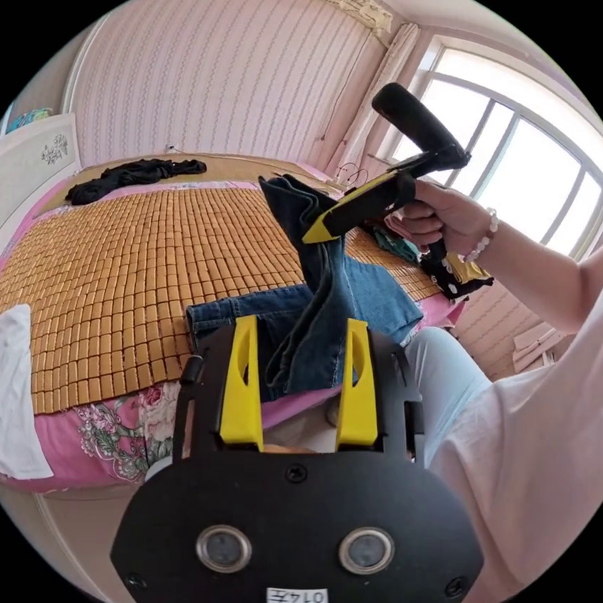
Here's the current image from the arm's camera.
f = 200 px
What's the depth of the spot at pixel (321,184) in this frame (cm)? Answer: 142.4 cm
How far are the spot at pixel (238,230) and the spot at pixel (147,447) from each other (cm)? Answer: 64.2 cm
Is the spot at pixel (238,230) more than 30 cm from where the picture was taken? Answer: Yep
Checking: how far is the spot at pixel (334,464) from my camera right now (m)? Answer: 0.045 m
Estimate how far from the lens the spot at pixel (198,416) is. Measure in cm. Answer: 6.2 cm
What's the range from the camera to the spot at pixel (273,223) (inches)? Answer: 29.3 in
